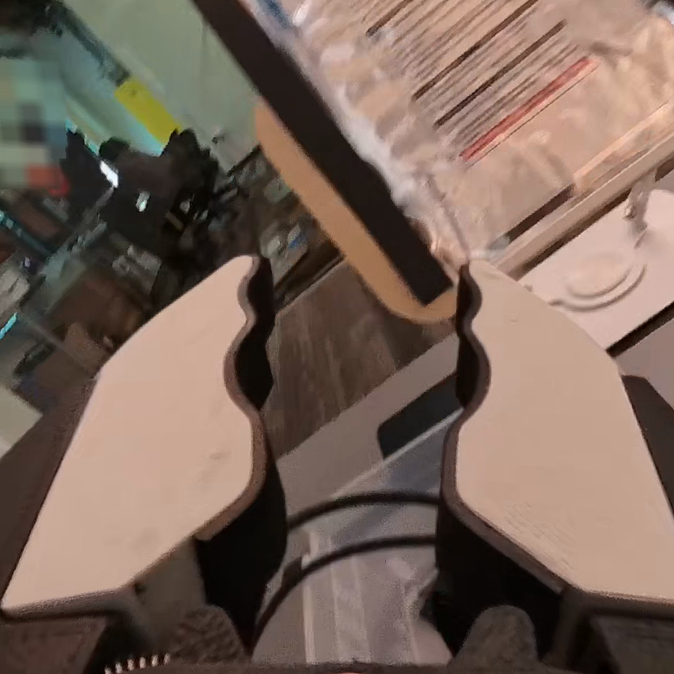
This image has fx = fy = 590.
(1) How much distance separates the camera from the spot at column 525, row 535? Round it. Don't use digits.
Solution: Seven centimetres
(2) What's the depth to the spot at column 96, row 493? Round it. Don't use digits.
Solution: Eight centimetres
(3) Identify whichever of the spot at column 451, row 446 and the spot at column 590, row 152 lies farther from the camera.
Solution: The spot at column 590, row 152
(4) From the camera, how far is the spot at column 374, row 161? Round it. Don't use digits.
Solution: Forty-four centimetres
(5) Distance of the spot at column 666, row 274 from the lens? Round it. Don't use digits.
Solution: Fifty-one centimetres
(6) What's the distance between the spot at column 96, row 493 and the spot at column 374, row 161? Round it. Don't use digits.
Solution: Forty centimetres
